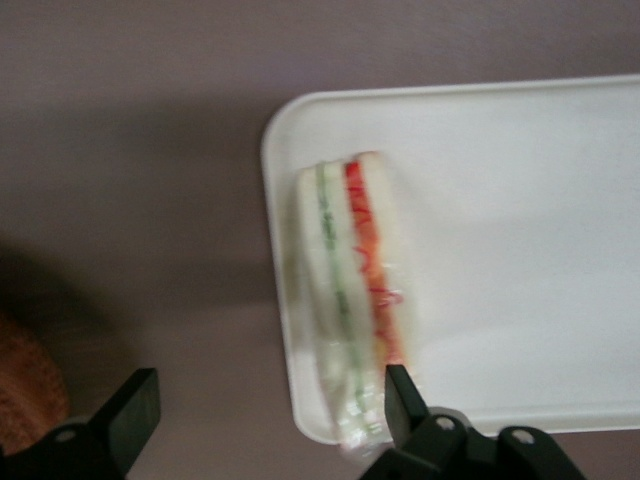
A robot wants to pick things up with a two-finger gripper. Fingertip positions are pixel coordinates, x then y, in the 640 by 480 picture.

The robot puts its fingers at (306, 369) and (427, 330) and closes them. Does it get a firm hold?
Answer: Yes

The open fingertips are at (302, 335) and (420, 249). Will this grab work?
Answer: No

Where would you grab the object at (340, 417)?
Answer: [[299, 342], [426, 326]]

